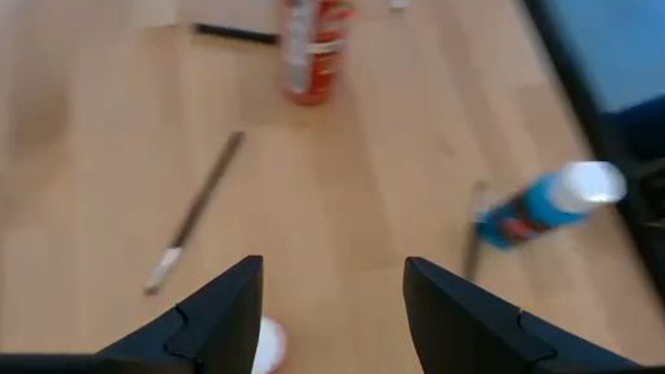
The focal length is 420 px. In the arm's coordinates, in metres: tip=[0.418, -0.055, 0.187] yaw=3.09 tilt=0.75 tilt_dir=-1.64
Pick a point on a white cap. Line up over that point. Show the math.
White cap: at (589, 185)
Spot straight below the gripper: (305, 339)
Gap right in the image ≈ 0.154 m
Gap up in the image ≈ 0.073 m
Image right, in the arm's axes = (cos(yaw), sin(yaw)) = (cos(3.09), sin(3.09)) = (-0.999, 0.052)
Image up, in the arm's axes = (-sin(yaw), cos(yaw)) = (-0.052, -0.999)
Move = gap right × image right + gap up × image up = 0.154 × (-0.999, 0.052) + 0.073 × (-0.052, -0.999) = (-0.158, -0.065) m
Goal = tip + move = (0.418, -0.055) + (-0.158, -0.065) = (0.260, -0.120) m
Length of the move = √((-0.158)² + (-0.065)²) = 0.171 m
Lined up to begin with (within 0.02 m)? 0.171 ≥ 0.02, so no
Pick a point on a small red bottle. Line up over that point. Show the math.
Small red bottle: at (308, 75)
Spot straight below the gripper: (305, 339)
Gap right in the image ≈ 0.002 m
Gap up in the image ≈ 0.183 m
Image right, in the arm's axes = (cos(yaw), sin(yaw)) = (cos(3.09), sin(3.09)) = (-0.999, 0.052)
Image up, in the arm's axes = (-sin(yaw), cos(yaw)) = (-0.052, -0.999)
Move = gap right × image right + gap up × image up = 0.002 × (-0.999, 0.052) + 0.183 × (-0.052, -0.999) = (-0.012, -0.183) m
Goal = tip + move = (0.418, -0.055) + (-0.012, -0.183) = (0.406, -0.238) m
Length of the move = √((-0.012)² + (-0.183)²) = 0.183 m
Lined up to begin with (within 0.02 m)? 0.183 ≥ 0.02, so no
